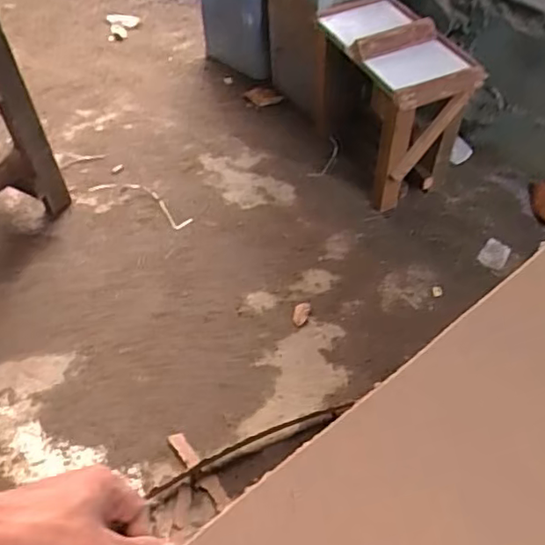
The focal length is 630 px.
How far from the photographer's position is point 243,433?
105.1cm

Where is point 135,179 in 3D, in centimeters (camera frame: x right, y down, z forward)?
(-32.2, -21.9, 148.3)

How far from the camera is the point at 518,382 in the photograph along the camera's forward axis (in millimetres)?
559

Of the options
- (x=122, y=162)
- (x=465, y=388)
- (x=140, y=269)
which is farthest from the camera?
(x=122, y=162)

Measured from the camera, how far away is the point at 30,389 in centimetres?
112.5

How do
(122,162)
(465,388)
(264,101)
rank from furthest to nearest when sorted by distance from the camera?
(264,101)
(122,162)
(465,388)

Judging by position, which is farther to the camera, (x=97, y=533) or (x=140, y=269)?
(x=140, y=269)

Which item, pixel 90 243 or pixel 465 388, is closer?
pixel 465 388

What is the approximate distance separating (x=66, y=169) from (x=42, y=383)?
23.77 inches

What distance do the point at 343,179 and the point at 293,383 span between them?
1.793ft

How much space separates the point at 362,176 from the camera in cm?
141.9

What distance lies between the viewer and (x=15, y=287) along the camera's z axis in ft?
4.213

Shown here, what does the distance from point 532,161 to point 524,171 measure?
3.2 cm

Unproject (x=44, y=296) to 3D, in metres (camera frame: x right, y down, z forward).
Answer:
(-0.459, 0.049, 1.267)

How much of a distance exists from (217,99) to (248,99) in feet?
0.276

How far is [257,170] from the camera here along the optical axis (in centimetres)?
152.6

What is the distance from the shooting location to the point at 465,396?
1.757ft

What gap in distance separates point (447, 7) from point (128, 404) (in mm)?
1196

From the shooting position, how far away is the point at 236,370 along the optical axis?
3.720 ft

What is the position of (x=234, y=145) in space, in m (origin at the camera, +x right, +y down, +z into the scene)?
(-0.097, -0.322, 1.591)

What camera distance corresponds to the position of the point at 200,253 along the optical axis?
1321 millimetres

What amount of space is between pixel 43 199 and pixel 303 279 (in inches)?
23.91
